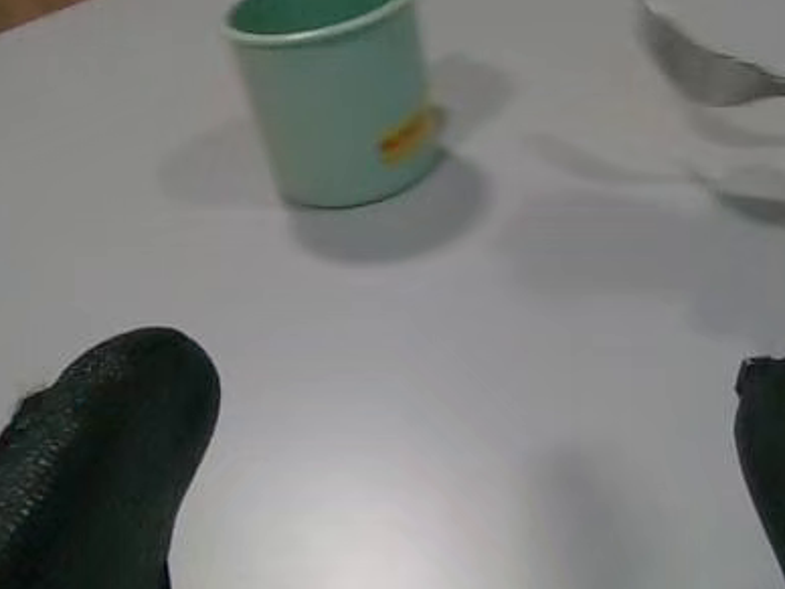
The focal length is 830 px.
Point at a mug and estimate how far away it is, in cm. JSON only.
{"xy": [332, 77], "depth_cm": 30.6}
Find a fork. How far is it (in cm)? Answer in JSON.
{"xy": [711, 69], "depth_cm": 31.0}
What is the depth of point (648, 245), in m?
0.30
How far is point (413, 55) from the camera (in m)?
0.33
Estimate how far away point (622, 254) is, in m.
0.30
